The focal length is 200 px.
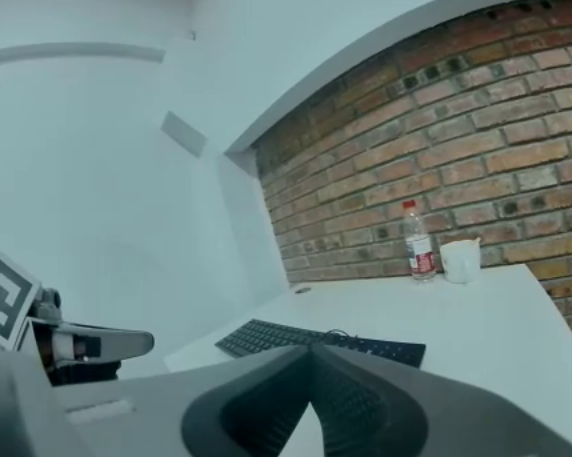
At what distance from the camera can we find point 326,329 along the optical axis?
40.1 cm

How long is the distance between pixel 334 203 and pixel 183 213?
62.6 cm

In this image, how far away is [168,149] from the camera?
0.864 metres

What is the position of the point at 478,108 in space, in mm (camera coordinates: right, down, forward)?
(463, -320, 342)

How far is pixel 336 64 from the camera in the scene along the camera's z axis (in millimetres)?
497

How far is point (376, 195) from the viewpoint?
58.0 centimetres

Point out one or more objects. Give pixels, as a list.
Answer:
- keyboard (320, 345)

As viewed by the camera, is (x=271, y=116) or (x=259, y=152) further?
(x=259, y=152)

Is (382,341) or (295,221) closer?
(382,341)

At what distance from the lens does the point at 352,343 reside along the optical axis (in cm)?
27.5

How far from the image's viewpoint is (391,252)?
56.7cm

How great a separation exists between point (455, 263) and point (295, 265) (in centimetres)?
62.5

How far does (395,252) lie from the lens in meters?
0.558

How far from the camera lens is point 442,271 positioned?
0.455 m

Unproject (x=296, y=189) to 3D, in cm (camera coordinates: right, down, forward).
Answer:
(4.1, -15.5, 81.0)

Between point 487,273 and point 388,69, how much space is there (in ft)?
2.074

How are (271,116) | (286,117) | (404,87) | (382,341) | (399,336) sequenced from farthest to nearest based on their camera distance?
(286,117), (271,116), (404,87), (399,336), (382,341)

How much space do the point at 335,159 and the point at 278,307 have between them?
538 millimetres
